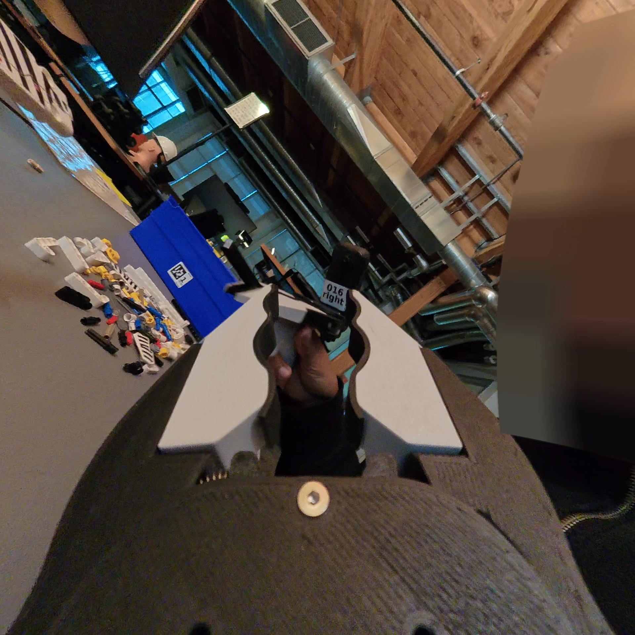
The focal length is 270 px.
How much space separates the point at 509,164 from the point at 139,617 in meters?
3.454

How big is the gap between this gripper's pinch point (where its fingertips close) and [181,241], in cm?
42.7

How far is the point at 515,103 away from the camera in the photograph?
2.199 m

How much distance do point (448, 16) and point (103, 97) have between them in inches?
110.46

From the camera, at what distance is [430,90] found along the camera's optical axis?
2.704 meters

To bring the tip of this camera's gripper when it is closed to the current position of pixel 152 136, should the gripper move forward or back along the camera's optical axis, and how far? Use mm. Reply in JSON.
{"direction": "forward", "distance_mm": 2189}

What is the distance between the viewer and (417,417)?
0.069 meters

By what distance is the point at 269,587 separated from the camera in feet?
0.132

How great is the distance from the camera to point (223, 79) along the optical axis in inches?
189.30

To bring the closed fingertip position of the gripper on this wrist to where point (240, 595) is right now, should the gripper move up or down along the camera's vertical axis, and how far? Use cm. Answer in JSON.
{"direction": "down", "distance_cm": 5.6}

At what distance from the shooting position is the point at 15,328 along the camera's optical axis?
14.3 cm

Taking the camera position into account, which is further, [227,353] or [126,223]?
[126,223]

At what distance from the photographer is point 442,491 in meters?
0.055

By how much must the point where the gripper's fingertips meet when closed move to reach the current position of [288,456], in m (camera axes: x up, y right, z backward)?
(-0.200, -0.038, -0.202)

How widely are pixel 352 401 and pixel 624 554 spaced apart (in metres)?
0.246

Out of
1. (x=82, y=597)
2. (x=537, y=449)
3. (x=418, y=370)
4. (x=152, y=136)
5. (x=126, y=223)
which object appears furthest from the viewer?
(x=152, y=136)

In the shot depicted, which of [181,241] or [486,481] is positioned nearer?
[486,481]

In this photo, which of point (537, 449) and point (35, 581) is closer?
point (35, 581)

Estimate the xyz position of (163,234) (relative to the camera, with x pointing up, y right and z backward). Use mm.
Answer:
(152, -282, -487)

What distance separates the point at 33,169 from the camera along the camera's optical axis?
0.306 meters

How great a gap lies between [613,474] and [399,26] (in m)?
3.800

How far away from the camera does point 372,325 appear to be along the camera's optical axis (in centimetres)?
10.4

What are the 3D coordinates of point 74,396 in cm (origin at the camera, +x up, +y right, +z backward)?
(-4.4, -13.4, -14.7)

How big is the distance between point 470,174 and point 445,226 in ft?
2.490

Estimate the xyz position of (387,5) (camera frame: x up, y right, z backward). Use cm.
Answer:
(283.5, 63.6, -242.3)

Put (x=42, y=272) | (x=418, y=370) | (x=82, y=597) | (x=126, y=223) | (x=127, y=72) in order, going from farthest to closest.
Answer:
1. (x=126, y=223)
2. (x=127, y=72)
3. (x=42, y=272)
4. (x=418, y=370)
5. (x=82, y=597)
